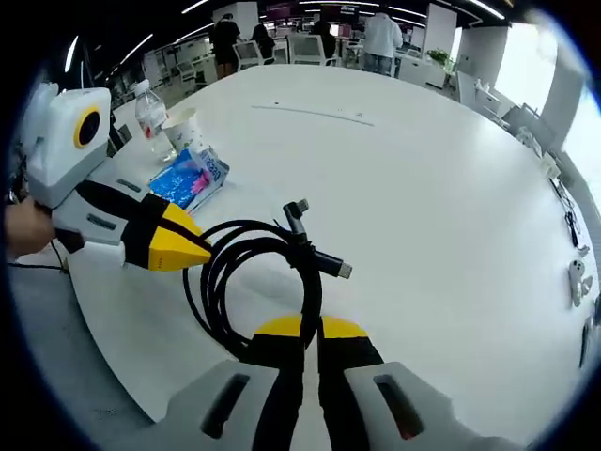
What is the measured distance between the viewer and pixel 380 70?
178.1 centimetres

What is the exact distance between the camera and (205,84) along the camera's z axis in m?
2.992

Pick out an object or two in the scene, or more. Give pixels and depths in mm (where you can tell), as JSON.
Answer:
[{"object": "plugs", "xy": [331, 264], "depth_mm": 123}, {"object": "blue packet", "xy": [191, 178], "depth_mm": 241}, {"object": "water bottle", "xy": [148, 108]}, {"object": "cable", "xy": [246, 272]}, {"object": "paper cup", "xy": [181, 130], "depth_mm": 237}]

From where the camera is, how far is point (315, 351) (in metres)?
0.144

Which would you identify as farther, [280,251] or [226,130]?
[226,130]

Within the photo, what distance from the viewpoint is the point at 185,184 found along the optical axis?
23.5 cm

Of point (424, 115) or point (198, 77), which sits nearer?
point (424, 115)

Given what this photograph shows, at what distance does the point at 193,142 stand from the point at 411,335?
0.397 meters

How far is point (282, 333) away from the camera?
0.081 m

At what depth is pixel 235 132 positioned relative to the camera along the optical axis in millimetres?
337

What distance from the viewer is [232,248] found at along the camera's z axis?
0.142 metres

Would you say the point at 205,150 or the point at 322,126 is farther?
the point at 322,126

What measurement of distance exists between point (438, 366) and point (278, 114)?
48.9 centimetres

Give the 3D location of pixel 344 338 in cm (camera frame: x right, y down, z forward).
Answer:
(1.5, 4.8, 7.6)

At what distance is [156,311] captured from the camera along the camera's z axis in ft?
0.510

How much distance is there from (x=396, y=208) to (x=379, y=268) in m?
0.085

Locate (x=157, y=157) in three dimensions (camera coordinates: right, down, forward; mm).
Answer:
(-331, -155, 319)

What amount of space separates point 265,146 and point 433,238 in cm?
28.1
